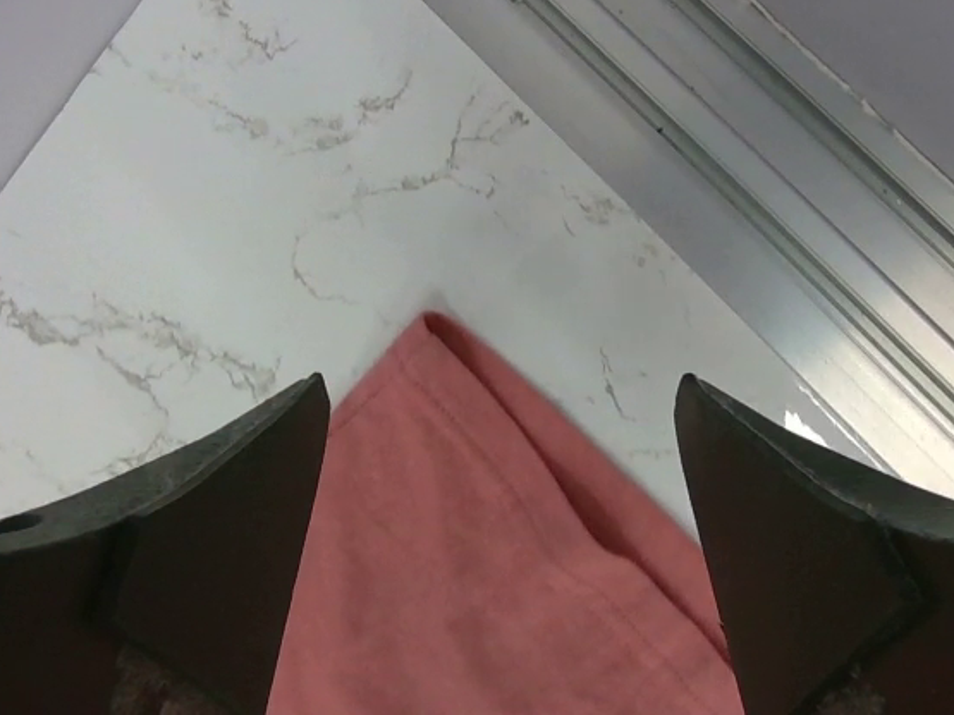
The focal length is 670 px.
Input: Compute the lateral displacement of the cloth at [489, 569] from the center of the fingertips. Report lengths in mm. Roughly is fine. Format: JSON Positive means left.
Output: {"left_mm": 4}
